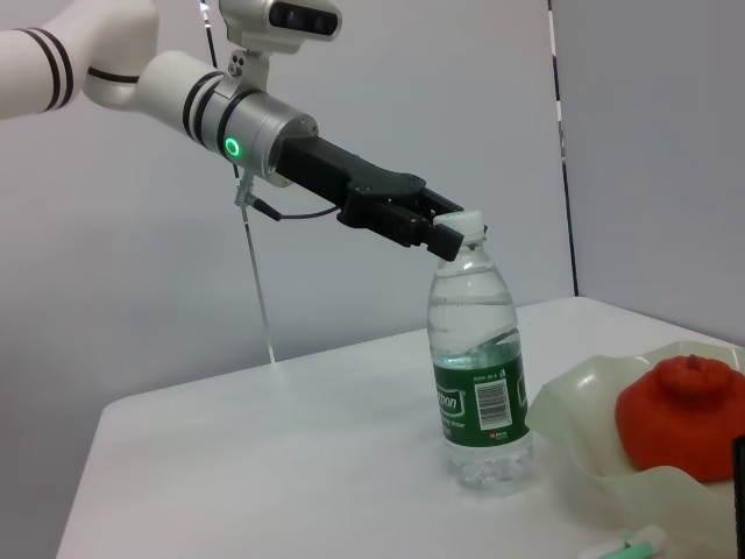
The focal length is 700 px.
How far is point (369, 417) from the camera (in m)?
0.63
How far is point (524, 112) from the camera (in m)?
0.87
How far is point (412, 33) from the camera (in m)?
0.82
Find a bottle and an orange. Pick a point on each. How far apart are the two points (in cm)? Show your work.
Bottle: pixel (480, 362), depth ≈ 44.6 cm
Orange: pixel (681, 412), depth ≈ 44.3 cm
Difference in the image plane ≈ 12.8 cm
Depth difference = 44.6 - 44.3 = 0.3 cm
Distance = sqrt(difference in the image plane^2 + depth difference^2) = sqrt(12.8^2 + 0.3^2) = 12.8 cm
